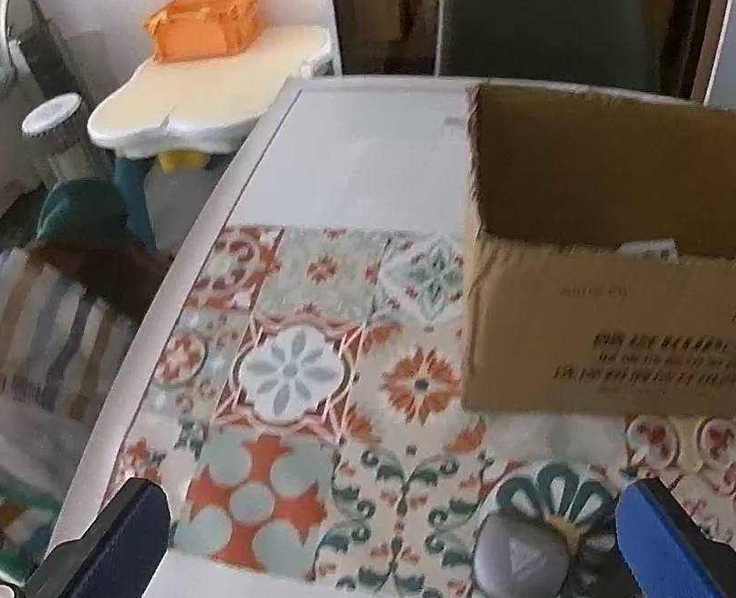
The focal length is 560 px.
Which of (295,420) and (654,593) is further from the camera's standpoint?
(295,420)

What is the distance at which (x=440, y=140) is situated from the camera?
0.557m

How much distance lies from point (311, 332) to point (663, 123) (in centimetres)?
28.7

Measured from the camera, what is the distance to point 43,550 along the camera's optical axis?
1.157 feet

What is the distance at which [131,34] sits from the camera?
1.586m

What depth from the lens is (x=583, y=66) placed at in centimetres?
84.4

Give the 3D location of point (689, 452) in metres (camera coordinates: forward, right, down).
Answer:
(0.305, 0.208, 0.098)

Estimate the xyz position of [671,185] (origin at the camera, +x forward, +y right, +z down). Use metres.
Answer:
(0.346, 0.214, -0.083)

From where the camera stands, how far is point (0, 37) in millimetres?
1428

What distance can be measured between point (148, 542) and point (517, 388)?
10.22 inches

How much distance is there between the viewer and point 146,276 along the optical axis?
49.9cm

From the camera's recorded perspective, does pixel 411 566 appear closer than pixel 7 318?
Yes

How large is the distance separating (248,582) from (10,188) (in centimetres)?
193.0

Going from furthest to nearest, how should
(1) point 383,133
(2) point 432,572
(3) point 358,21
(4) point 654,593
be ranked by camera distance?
(3) point 358,21 → (1) point 383,133 → (2) point 432,572 → (4) point 654,593

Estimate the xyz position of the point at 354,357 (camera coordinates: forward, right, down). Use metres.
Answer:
(0.386, -0.010, 0.041)

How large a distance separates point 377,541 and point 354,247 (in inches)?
9.68

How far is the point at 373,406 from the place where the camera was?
357 mm

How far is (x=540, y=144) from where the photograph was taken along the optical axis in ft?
1.129

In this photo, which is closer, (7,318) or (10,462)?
(10,462)

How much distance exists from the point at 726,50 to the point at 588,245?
34.16 inches

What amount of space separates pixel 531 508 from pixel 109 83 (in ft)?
6.537

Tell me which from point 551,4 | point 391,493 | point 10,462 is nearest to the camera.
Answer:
point 391,493

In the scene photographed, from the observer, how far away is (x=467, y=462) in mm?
323
